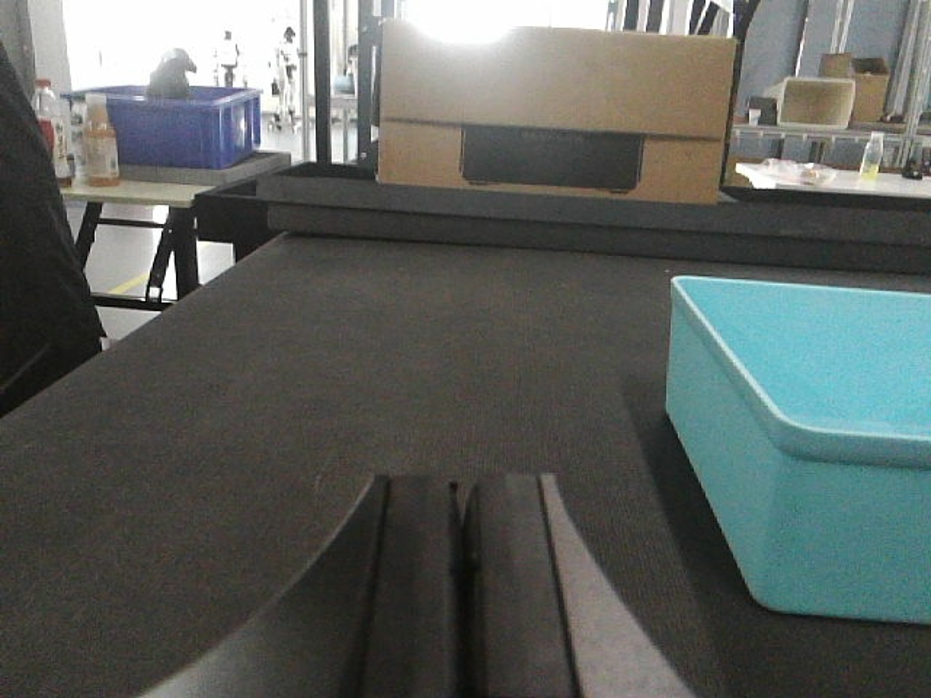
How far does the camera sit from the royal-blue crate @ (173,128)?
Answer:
142.3 centimetres, roughly.
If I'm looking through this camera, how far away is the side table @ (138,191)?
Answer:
That's 133.9 centimetres.
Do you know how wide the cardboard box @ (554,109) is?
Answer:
21.2 centimetres, roughly.
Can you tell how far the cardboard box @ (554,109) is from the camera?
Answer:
93.7 centimetres from the camera.
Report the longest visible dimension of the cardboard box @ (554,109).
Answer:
It's 45.6 centimetres long.
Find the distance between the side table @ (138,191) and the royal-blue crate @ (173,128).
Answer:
approx 16.4 centimetres
